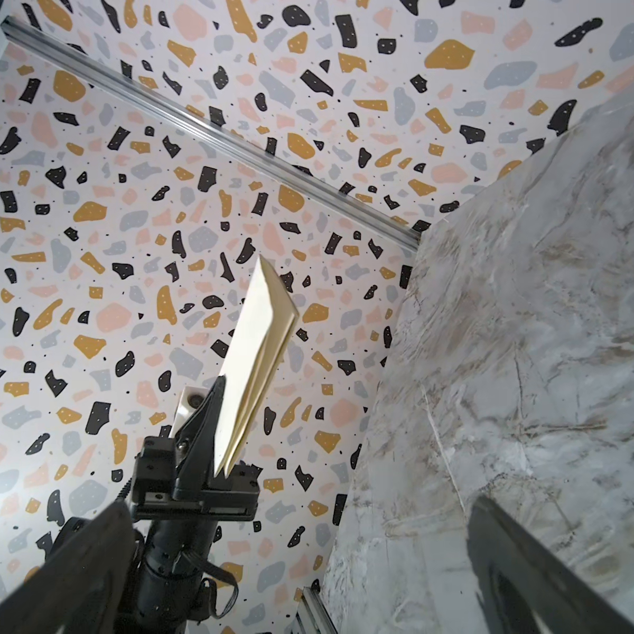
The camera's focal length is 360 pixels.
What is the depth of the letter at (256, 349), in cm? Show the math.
Real span ≈ 13.5 cm
Edge pixels: (218, 473), (279, 278)
Span in the image = √((279 - 218)² + (473 - 278)²) = 204 px
Distance = focal length × real span / span in the image = 360 × 13.5 / 204 = 23.8 cm
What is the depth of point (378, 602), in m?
0.469
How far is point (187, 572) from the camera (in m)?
0.299
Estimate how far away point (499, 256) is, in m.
0.516
